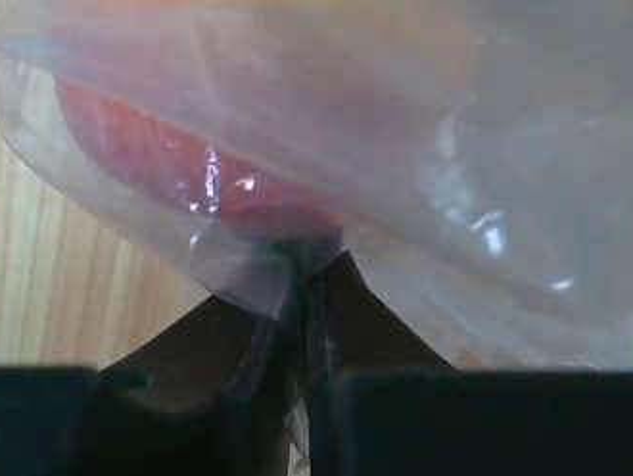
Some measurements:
Operator: What's the range from the camera to the spot at x=480, y=156?
[A] 74 cm
[B] 36 cm
[C] 18 cm
Robot: [C] 18 cm
Operator: For this image, determine the depth of the spot at x=478, y=267.
[A] 26 cm
[B] 18 cm
[C] 13 cm
[D] 37 cm
Robot: [B] 18 cm
Operator: Using depth, how far is the spot at x=64, y=164 from the spot at x=536, y=363?
[A] 4 cm
[B] 13 cm
[C] 8 cm
[D] 5 cm
Robot: [B] 13 cm
Operator: Checking: how far is the spot at x=79, y=340 from my camera right now?
[A] 19 cm
[B] 41 cm
Robot: [A] 19 cm
Operator: Distance from camera to the spot at x=547, y=356: does it exceed 40 cm?
[A] Yes
[B] No
Robot: [B] No
Operator: Could you estimate how far the spot at x=64, y=164 is from the camera?
[A] 10 cm
[B] 29 cm
[C] 6 cm
[D] 17 cm
Robot: [D] 17 cm
Operator: How far does the spot at x=461, y=206 lie from the point of view of this shot?
[A] 10 cm
[B] 32 cm
[C] 18 cm
Robot: [C] 18 cm
